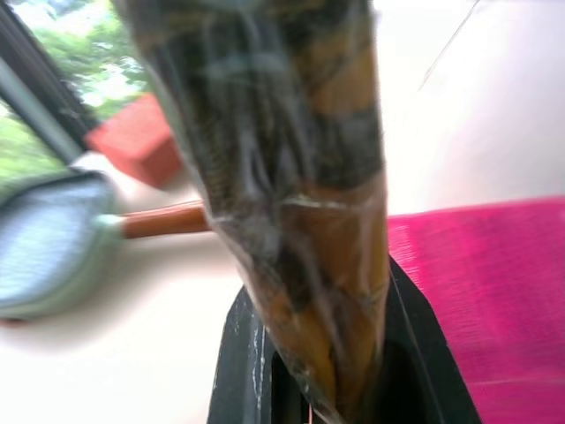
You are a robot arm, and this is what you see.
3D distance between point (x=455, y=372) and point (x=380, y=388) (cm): 1.3
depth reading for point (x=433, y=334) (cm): 6.2
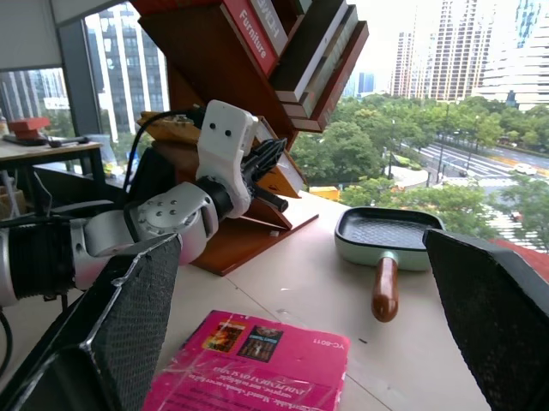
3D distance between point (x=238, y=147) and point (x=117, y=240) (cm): 12.3
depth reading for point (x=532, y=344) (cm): 6.2
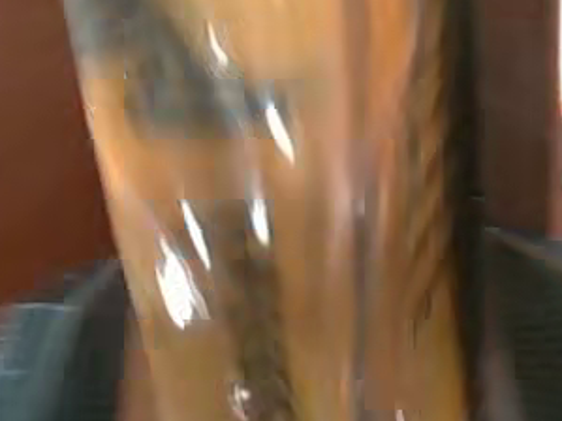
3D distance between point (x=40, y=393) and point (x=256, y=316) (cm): 2.2
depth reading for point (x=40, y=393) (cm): 6.8
